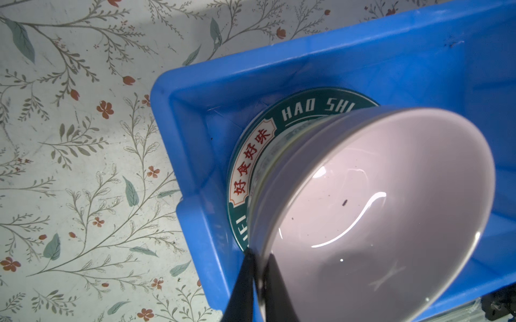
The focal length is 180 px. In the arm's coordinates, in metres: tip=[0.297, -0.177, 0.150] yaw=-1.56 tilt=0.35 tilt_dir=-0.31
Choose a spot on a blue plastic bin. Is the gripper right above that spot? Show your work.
Blue plastic bin: pixel (432, 56)
Going straight down, the gripper lands at: (246, 201)
Gap right in the picture ≈ 0.234 m
Gap up in the picture ≈ 0.152 m
Picture right, in the arm's axes = (cos(yaw), sin(yaw)) = (cos(-1.56), sin(-1.56)) = (0.011, -1.000)
Picture up, in the arm's axes = (-sin(yaw), cos(yaw)) = (1.000, 0.011)
Move = gap right * picture right + gap up * picture up = 0.234 * (0.011, -1.000) + 0.152 * (1.000, 0.011) = (0.155, -0.232) m
New position = tip + move = (0.297, -0.177) + (0.155, -0.232) = (0.452, -0.409) m
Length of the move = sqrt(0.155^2 + (-0.232)^2) = 0.279 m
Lined up (within 0.02 m)? 0.279 >= 0.02, so no
